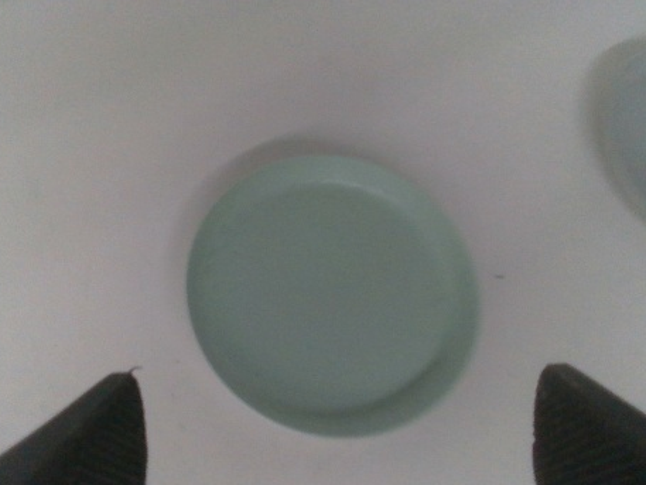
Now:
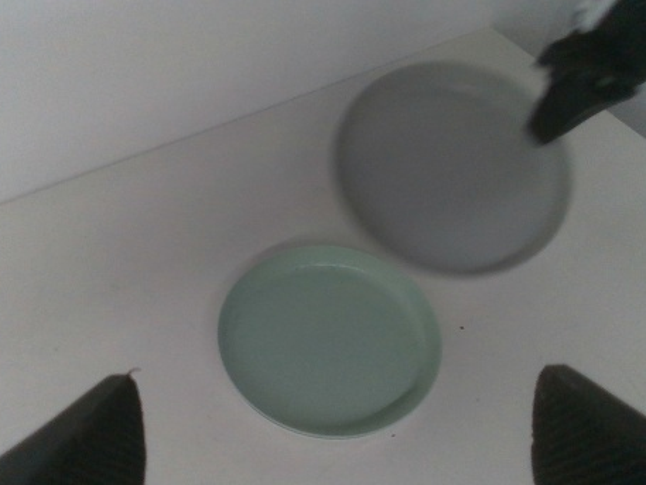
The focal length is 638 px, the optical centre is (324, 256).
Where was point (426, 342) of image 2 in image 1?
[459, 301]
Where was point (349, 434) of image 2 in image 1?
[360, 426]
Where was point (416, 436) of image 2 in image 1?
[439, 423]
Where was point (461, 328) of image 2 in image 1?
[500, 279]
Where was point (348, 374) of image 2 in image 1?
[359, 339]
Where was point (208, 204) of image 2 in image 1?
[174, 75]
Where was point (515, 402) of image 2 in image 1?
hidden
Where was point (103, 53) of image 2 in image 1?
out of view
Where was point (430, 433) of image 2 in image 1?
[456, 419]
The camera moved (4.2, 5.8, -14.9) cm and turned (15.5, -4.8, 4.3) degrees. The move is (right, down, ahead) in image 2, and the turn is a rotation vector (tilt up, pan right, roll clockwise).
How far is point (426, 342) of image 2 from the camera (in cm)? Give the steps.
Same point in image 1: (459, 301)
Lens distortion: small
Without the rotation = (459, 301) rotated by (-15.5, 4.8, -4.3) degrees = (536, 472)
Disparity in y = 472 - 342 = 130 px
Pixels from centre = 472 - 256 = 216 px
Depth = (focal length * move down - pixels from centre * move ahead) / disparity = (638 * 5.8 - 216 * (-14.9)) / 130 = (3700.4 - (-3218.4)) / 130 = 6918.8 / 130 = 53.2 cm
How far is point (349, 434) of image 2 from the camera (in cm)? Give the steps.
Same point in image 1: (360, 426)
Lens distortion: small
Without the rotation = (360, 426) rotated by (-15.5, 4.8, -4.3) degrees = (443, 627)
Disparity in y = 627 - 434 = 193 px
Pixels from centre = 627 - 256 = 371 px
Depth = (focal length * move down - pixels from centre * move ahead) / disparity = (638 * 5.8 - 371 * (-14.9)) / 193 = (3700.4 - (-5527.9)) / 193 = 9228.3 / 193 = 47.8 cm
